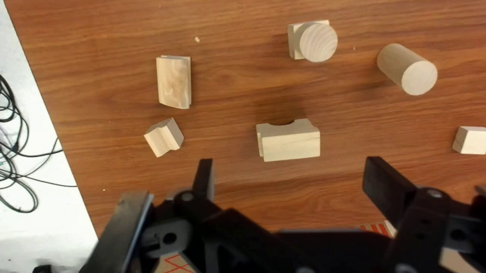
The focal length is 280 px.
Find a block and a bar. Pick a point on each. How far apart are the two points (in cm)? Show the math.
Block: pixel (281, 129), depth: about 31.3 cm
Bar: pixel (291, 147), depth: about 30.0 cm
Gap across the image: about 2.2 cm
Depth gap = 31.3 - 30.0 = 1.3 cm
Total distance = sqrt(gap across the image^2 + depth gap^2) = sqrt(2.2^2 + 1.3^2) = 2.6 cm
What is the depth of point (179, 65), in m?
0.283
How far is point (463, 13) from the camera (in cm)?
28.8
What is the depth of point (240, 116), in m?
0.333
